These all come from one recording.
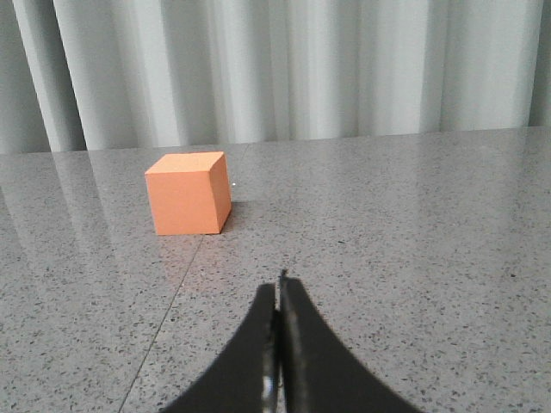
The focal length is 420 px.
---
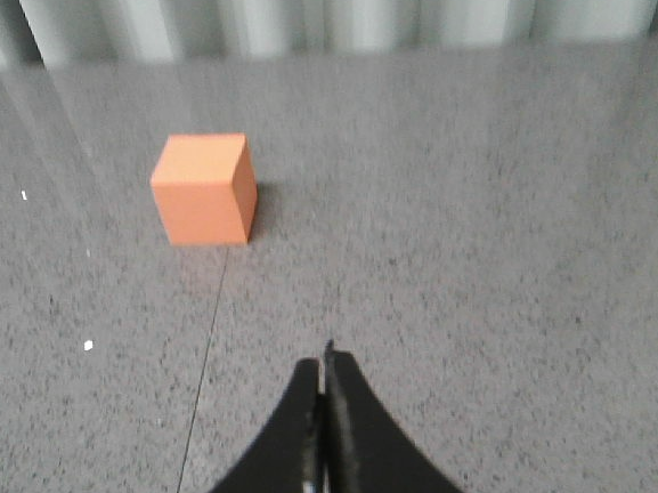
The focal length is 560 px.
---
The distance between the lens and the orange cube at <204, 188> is 0.394 m.
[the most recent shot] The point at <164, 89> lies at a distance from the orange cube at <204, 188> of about 0.278 m.
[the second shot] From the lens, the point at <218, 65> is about 0.657 m away.
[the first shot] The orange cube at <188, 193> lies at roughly 0.380 m from the camera.
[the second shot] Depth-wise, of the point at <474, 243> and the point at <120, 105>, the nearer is the point at <474, 243>.
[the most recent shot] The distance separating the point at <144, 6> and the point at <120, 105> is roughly 0.129 m.
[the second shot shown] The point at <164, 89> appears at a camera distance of 0.620 m.
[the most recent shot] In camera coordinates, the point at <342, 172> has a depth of 0.490 m.
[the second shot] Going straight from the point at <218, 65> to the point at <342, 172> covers 0.264 m.
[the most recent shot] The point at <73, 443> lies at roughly 0.318 m from the camera.
